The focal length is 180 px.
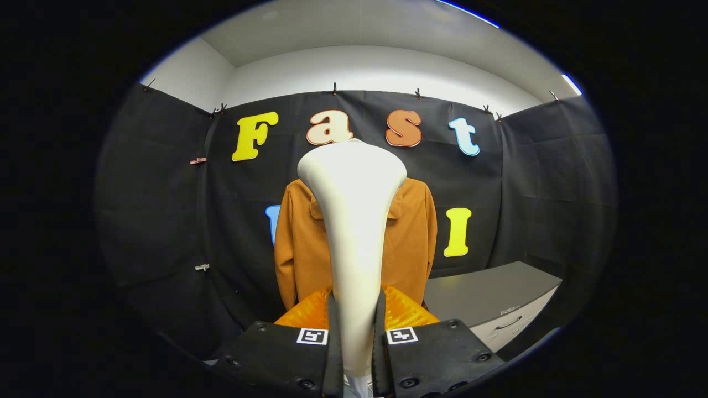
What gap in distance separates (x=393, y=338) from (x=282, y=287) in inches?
18.13

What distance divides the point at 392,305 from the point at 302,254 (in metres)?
0.365

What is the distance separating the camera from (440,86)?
0.901 metres

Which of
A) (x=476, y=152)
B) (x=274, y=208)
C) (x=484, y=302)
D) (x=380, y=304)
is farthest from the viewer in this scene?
(x=476, y=152)

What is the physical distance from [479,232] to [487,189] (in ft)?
0.990

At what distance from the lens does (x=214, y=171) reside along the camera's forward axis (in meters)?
0.761

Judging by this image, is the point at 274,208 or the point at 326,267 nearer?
the point at 326,267

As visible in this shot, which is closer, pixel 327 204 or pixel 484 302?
pixel 327 204

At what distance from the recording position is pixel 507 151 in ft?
2.859

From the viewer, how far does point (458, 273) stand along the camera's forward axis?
910 mm

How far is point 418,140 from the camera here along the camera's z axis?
862 mm

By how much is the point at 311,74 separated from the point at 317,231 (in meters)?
1.177

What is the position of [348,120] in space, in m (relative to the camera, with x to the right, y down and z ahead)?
(-0.055, -0.513, 0.846)

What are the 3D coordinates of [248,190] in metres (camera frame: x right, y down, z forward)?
(-0.548, -0.091, 0.776)

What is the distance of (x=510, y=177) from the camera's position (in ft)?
2.824

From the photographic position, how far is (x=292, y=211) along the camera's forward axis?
1.425 feet

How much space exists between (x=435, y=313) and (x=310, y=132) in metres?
0.985

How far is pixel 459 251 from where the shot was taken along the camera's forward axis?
900mm

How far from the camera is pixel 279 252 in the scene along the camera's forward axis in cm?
41.5

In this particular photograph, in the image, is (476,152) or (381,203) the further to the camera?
(476,152)

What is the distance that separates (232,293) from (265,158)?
0.921 m

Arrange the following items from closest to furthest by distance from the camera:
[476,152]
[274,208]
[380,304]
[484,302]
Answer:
1. [380,304]
2. [484,302]
3. [274,208]
4. [476,152]

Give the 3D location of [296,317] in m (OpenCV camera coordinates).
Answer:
(-0.036, 0.074, 0.082)
